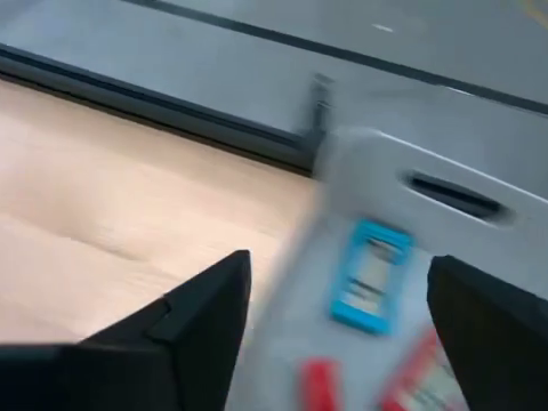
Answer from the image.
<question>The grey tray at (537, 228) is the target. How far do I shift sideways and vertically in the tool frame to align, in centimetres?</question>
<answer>It's 10.5 cm right and 2.2 cm down in the gripper's frame.</answer>
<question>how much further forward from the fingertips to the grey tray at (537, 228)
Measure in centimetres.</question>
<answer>Approx. 7.3 cm.</answer>
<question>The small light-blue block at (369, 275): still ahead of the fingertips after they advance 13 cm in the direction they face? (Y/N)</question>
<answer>N.</answer>
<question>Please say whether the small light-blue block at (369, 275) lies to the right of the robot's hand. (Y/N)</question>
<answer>Y.</answer>
